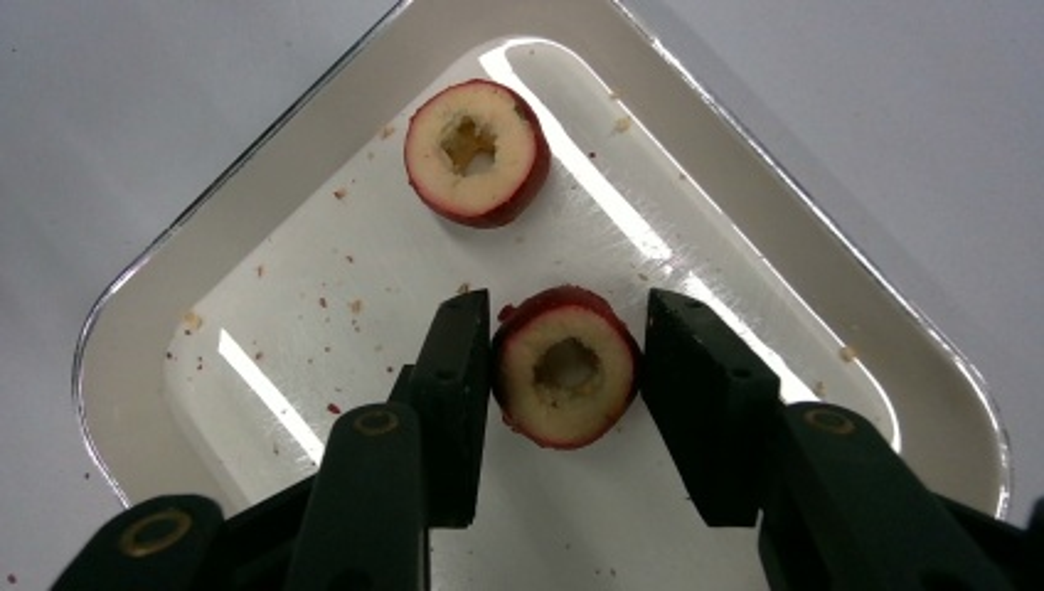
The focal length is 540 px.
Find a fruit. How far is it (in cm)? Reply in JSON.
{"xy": [476, 153], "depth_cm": 10.8}
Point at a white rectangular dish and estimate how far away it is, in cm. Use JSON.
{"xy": [254, 328], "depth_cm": 13.1}
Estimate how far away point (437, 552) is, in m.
0.121
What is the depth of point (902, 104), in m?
0.110
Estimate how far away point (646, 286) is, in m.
0.115
